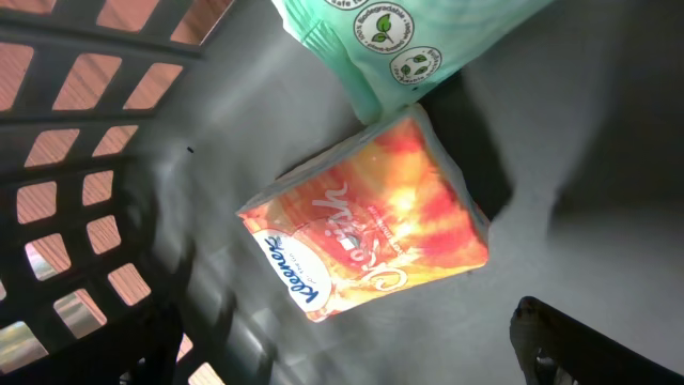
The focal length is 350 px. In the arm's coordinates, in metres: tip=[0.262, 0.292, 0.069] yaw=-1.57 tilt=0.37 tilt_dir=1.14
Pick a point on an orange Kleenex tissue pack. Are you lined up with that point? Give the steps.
Orange Kleenex tissue pack: at (368, 218)
Spot straight below the gripper: (363, 277)
Offset right in the picture ≈ 0.001 m
Offset up in the picture ≈ 0.021 m
Picture right, in the arm's axes = (cos(yaw), sin(yaw)) = (cos(-1.57), sin(-1.57)) = (0.001, -1.000)
Picture up, in the arm's axes = (-sin(yaw), cos(yaw)) = (1.000, 0.001)
Move = offset right × picture right + offset up × picture up = 0.001 × (0.001, -1.000) + 0.021 × (1.000, 0.001) = (0.021, -0.001) m
New position = tip + move = (0.262, 0.292) + (0.021, -0.001) = (0.283, 0.291) m
Length of the move = √(0.021² + (-0.001)²) = 0.021 m
Lined up (within 0.02 m)? 0.021 ≥ 0.02, so no
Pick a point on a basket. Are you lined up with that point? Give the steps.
Basket: at (64, 139)
Spot straight below the gripper: (363, 277)
Offset right in the picture ≈ -0.109 m
Offset up in the picture ≈ 0.041 m
Picture right, in the arm's axes = (cos(yaw), sin(yaw)) = (cos(-1.57), sin(-1.57)) = (0.001, -1.000)
Picture up, in the arm's axes = (-sin(yaw), cos(yaw)) = (1.000, 0.001)
Move = offset right × picture right + offset up × picture up = -0.109 × (0.001, -1.000) + 0.041 × (1.000, 0.001) = (0.041, 0.109) m
New position = tip + move = (0.262, 0.292) + (0.041, 0.109) = (0.303, 0.401) m
Length of the move = √(0.041² + 0.109²) = 0.116 m
Lined up (within 0.02 m)? 0.116 ≥ 0.02, so no
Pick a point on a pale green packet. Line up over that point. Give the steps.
Pale green packet: at (406, 43)
Spot straight below the gripper: (363, 277)
Offset right in the picture ≈ 0.010 m
Offset up in the picture ≈ 0.070 m
Picture right, in the arm's axes = (cos(yaw), sin(yaw)) = (cos(-1.57), sin(-1.57)) = (0.001, -1.000)
Picture up, in the arm's axes = (-sin(yaw), cos(yaw)) = (1.000, 0.001)
Move = offset right × picture right + offset up × picture up = 0.010 × (0.001, -1.000) + 0.070 × (1.000, 0.001) = (0.070, -0.010) m
New position = tip + move = (0.262, 0.292) + (0.070, -0.010) = (0.332, 0.282) m
Length of the move = √(0.070² + (-0.010)²) = 0.071 m
Lined up before moving (within 0.02 m)? 0.071 ≥ 0.02, so no
